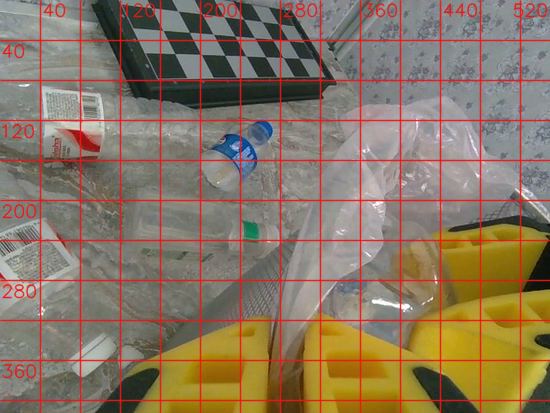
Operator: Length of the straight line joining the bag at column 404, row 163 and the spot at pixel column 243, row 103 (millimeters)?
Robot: 403mm
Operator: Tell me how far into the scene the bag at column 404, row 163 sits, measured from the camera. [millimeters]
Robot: 156mm
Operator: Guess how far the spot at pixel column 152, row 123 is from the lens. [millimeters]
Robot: 358mm
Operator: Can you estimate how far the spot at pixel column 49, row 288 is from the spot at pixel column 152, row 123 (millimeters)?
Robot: 190mm
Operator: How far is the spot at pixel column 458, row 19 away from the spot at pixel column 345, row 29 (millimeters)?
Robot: 240mm
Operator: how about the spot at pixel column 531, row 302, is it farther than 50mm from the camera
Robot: yes
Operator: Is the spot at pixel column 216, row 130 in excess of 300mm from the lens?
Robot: yes
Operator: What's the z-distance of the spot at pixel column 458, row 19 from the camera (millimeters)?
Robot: 625mm
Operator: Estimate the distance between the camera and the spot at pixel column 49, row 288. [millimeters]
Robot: 245mm
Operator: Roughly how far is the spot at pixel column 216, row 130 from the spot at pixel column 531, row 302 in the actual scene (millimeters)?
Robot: 426mm
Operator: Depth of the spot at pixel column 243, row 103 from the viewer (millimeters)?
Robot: 517mm
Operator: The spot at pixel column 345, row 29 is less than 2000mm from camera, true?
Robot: yes
